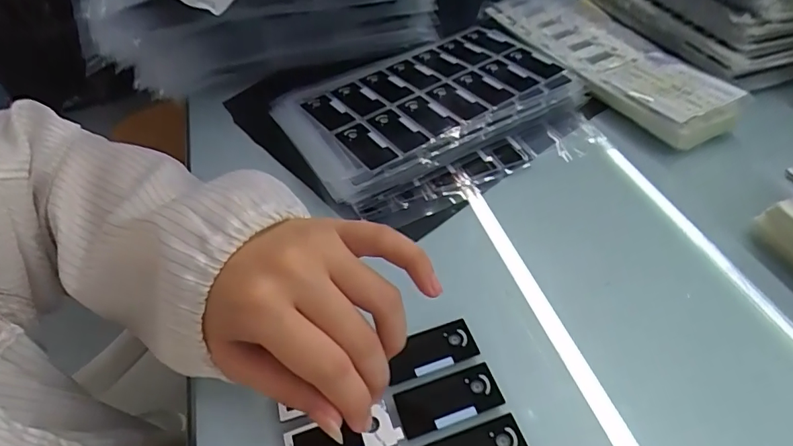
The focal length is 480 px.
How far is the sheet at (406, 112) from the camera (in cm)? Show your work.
Endpoints: (309, 166), (568, 73)
Real size: about 26.1 cm
Size in the image = sqrt((568 - 309)^2 + (166 - 73)^2) = 275 px
Depth = focal length * real size / size in the image = 480 * 26.1 / 275 = 45.6 cm
